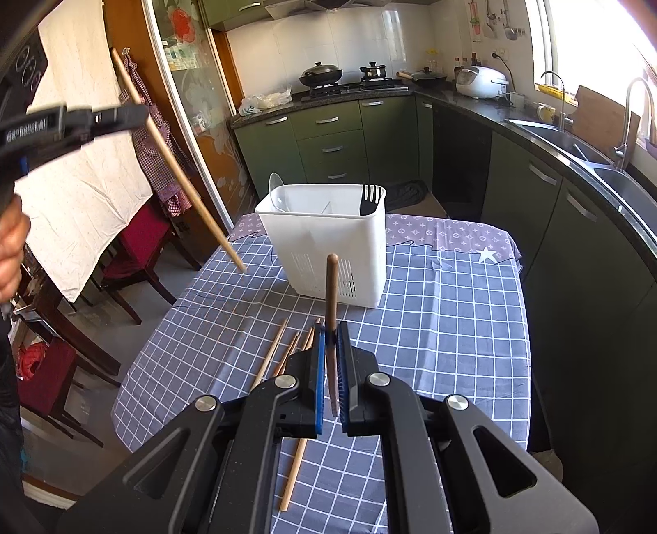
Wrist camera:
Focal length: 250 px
What's the z-distance of the spot at pixel (516, 394) from the camera?
[1] 6in [2] 8in
[2] 8in
Check whether the spot at pixel (279, 360) lies at a greater depth than the spot at pixel (431, 374).
[1] Yes [2] No
[1] Yes
Along the viewing direction, how far away is the spot at pixel (332, 177)?
[1] 71in [2] 137in
[1] 71in
